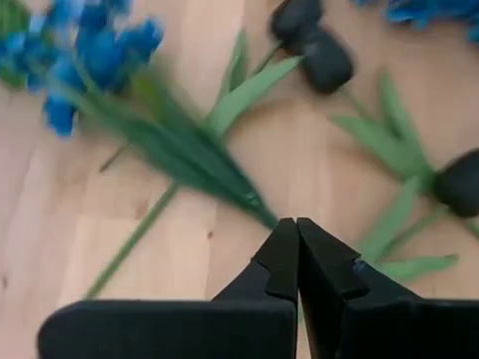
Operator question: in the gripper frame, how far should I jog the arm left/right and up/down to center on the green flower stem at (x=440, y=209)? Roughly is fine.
Right by 104 millimetres / down by 33 millimetres
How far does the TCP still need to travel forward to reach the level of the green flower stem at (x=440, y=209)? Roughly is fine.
95 millimetres
